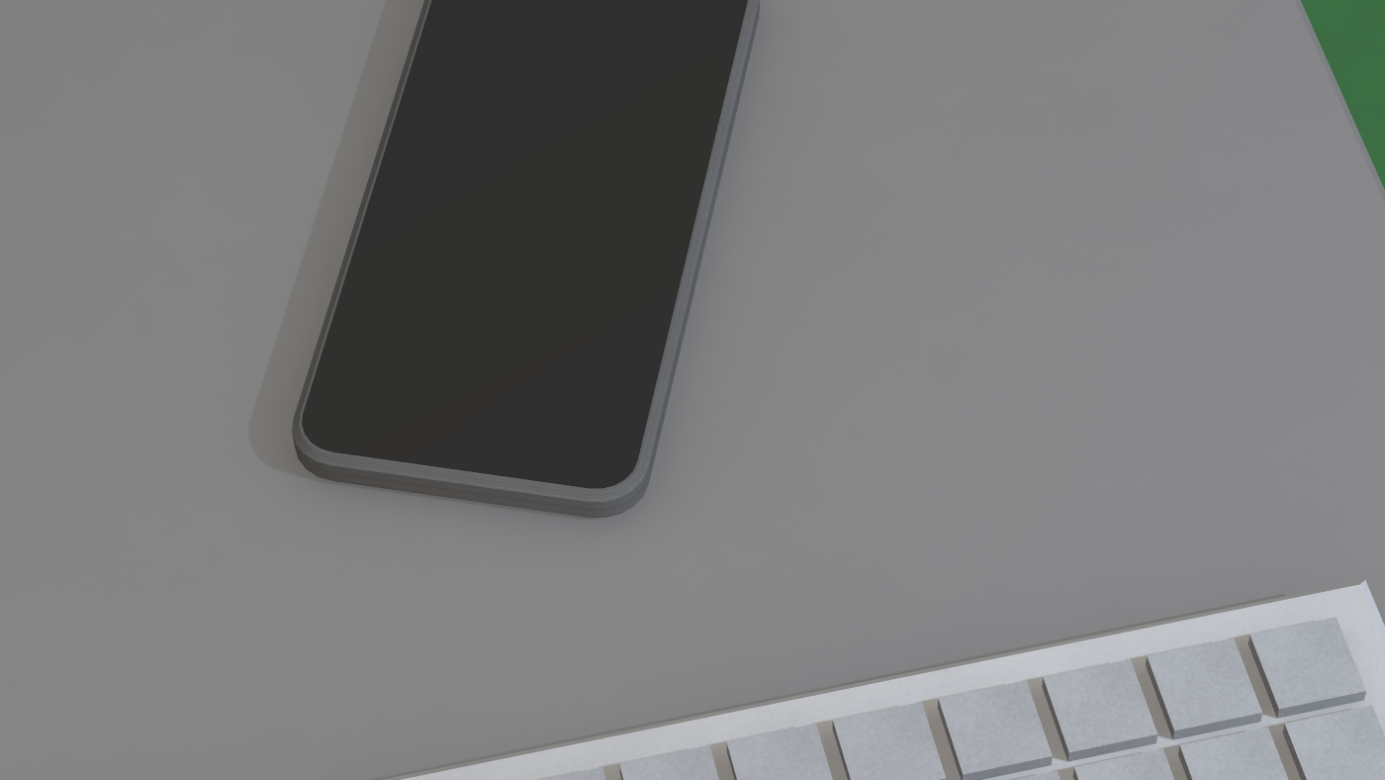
The spot at pixel (x=797, y=552) or the spot at pixel (x=1373, y=97): which one is farther away from the camera?
The spot at pixel (x=1373, y=97) is further.
what depth is the spot at pixel (x=643, y=239) at
Use meters.
Maybe 0.714 metres.
Say the depth of the spot at pixel (x=446, y=288). Use meters.
It's 0.707 metres away.
Of the spot at pixel (x=244, y=264) and the spot at pixel (x=1281, y=774), which sits deeper in the scene?
The spot at pixel (x=244, y=264), by depth.
Depth estimate for the spot at pixel (x=656, y=419), please. Use meters.
Looks like 0.689 metres.
So how far is the spot at pixel (x=656, y=419) from the spot at pixel (x=1281, y=774)? Use meters.
Approximately 0.138 metres.
